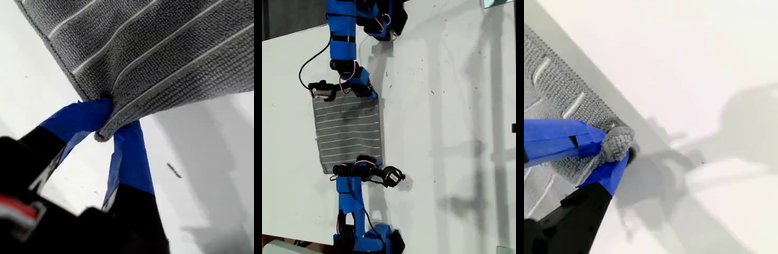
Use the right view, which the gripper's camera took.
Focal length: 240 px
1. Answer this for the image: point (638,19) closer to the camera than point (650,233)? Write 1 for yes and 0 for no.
1
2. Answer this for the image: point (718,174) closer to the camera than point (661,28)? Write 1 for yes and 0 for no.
0
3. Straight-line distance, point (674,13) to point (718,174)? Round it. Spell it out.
four inches
